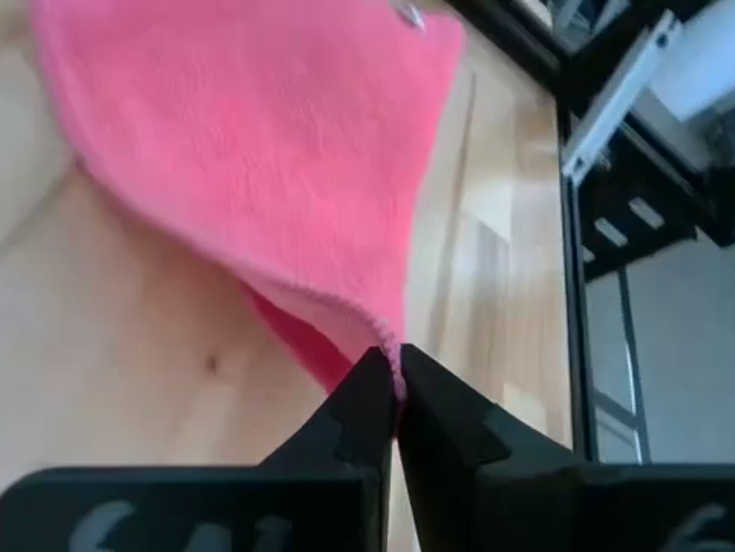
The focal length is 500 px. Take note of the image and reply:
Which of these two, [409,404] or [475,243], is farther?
[475,243]

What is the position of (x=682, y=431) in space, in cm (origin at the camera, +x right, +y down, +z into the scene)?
(133.9, 66.4, 215.7)

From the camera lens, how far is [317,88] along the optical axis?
0.260 metres

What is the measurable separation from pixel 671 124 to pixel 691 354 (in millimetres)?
2040

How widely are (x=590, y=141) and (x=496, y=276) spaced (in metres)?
0.198

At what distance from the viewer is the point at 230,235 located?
0.644ft

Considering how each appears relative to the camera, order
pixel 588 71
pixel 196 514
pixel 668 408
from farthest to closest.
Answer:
1. pixel 668 408
2. pixel 588 71
3. pixel 196 514

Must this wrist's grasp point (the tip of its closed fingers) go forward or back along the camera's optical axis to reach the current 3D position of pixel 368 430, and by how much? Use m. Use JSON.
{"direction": "back", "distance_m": 0.043}

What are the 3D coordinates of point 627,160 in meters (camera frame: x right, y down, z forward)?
(0.266, -0.119, 0.521)

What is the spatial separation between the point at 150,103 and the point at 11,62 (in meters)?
0.050

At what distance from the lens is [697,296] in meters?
2.929

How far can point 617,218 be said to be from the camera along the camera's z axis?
0.571 m

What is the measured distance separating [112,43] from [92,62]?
0.014m

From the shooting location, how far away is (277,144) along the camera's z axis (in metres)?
0.231

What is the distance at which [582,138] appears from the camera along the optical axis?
16.71 inches

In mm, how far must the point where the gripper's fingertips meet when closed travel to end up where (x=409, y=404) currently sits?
24

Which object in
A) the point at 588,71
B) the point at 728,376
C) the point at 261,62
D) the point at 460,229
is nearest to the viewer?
the point at 261,62

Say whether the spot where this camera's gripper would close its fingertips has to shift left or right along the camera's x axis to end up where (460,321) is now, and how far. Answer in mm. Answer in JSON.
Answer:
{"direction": "right", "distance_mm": 44}

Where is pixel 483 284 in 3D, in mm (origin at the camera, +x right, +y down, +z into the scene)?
(67, 5, 292)

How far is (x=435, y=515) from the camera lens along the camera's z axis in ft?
0.243

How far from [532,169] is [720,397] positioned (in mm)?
2743

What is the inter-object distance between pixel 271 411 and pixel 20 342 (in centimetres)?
8.4

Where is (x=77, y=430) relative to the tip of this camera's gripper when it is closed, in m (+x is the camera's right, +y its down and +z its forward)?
(-0.091, 0.025, 0.032)

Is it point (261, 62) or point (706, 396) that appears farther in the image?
point (706, 396)

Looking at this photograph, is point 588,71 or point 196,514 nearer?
point 196,514

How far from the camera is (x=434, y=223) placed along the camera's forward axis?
0.291 meters

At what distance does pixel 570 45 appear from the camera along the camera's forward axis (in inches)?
18.99
